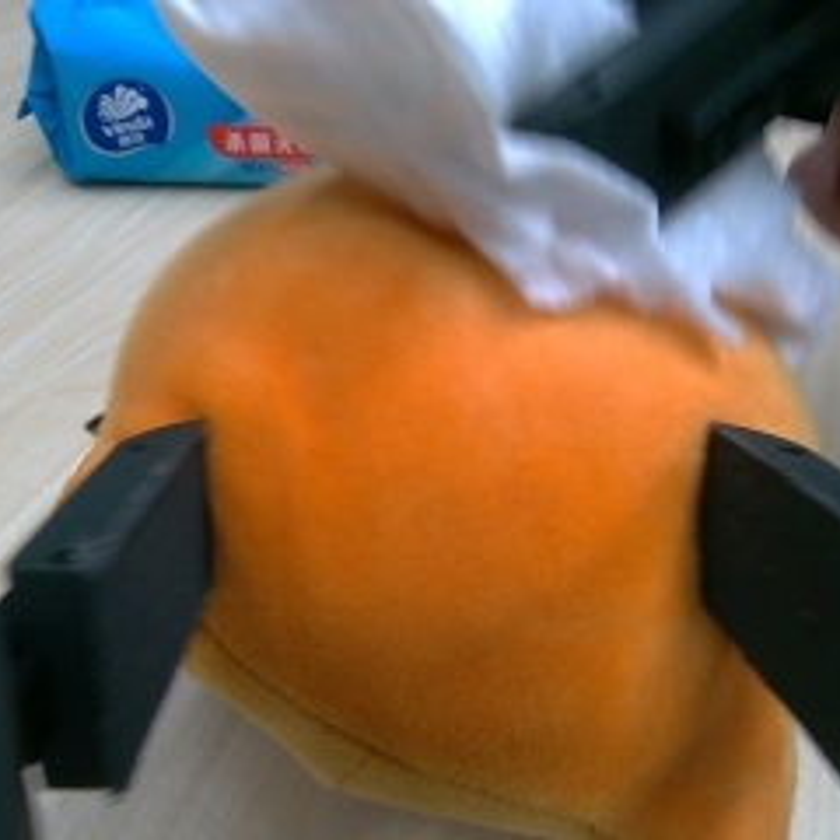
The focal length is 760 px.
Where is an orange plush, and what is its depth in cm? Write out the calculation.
Location: (460, 635)
Edges: (378, 797), (556, 315)
Span in the image = √((556 − 378)² + (797 − 315)²) = 514 px
True span ≈ 6.0 cm
Distance = focal length × true span ÷ span in the image = 760 × 6.0 ÷ 514 = 8.9 cm
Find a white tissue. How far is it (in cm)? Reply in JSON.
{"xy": [386, 78], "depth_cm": 7.8}
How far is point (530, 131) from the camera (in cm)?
8.6
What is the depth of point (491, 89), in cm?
7.8
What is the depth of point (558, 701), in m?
0.08
